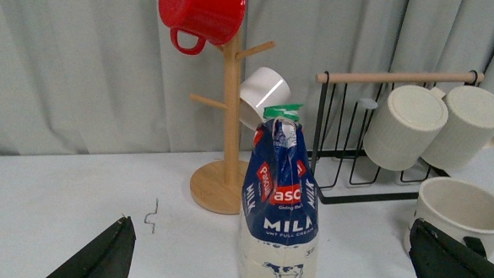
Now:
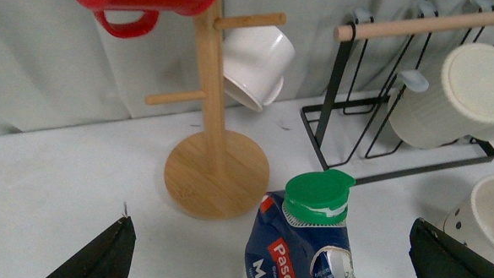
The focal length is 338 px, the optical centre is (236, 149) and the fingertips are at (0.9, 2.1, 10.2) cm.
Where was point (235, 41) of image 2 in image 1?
[251, 80]
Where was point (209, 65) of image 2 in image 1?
[230, 84]
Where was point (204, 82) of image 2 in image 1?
[227, 97]
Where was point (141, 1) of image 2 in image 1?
[197, 28]
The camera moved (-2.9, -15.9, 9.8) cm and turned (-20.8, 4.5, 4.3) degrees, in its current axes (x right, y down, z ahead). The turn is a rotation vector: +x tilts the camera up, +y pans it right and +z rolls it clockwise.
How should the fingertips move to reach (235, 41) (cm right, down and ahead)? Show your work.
Same point in image 1: (251, 80)
Lens distortion: small
With the camera's turn undone = (251, 80) rotated by (20.8, -4.5, -4.3) degrees = (213, -65)
Parallax in y = -65 - 41 = -106 px
Pixels from centre = -65 - 149 = -214 px
Depth = (focal length * move down - pixels from centre * move ahead) / parallax = (338 * (-15.9) - (-214) * 9.8) / (-106) = (-5374.2 - (-2097.2)) / (-106) = -3277 / (-106) = 30.9 cm
Right of the camera = (x - centre x) * depth / focal length = (235 - 236) * 30.9 / 338 = -0.1 cm
Down from the camera = (y - centre y) * depth / focal length = (41 - 149) * 30.9 / 338 = -9.9 cm
Offset = (right, down, depth) - fingertips = (-0.1, -9.9, 30.9) - (0.9, 2.1, 10.2) = (-1.0, -12.0, 20.7) cm
Is that point where the fingertips would close? no
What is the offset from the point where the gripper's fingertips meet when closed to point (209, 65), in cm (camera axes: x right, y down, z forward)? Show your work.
Same point in image 1: (230, 84)
Lens distortion: small
With the camera's turn undone = (230, 84) rotated by (20.8, -4.5, -4.3) degrees = (189, -59)
Parallax in y = -59 - 65 = -124 px
Pixels from centre = -59 - 149 = -208 px
Depth = (focal length * move down - pixels from centre * move ahead) / parallax = (338 * (-15.9) - (-208) * 9.8) / (-124) = (-5374.2 - (-2038.4)) / (-124) = -3335.8 / (-124) = 26.9 cm
Right of the camera = (x - centre x) * depth / focal length = (209 - 236) * 26.9 / 338 = -2.1 cm
Down from the camera = (y - centre y) * depth / focal length = (65 - 149) * 26.9 / 338 = -6.7 cm
Offset = (right, down, depth) - fingertips = (-2.1, -6.7, 26.9) - (0.9, 2.1, 10.2) = (-3.0, -8.8, 16.7) cm
Is that point where the fingertips would close? no
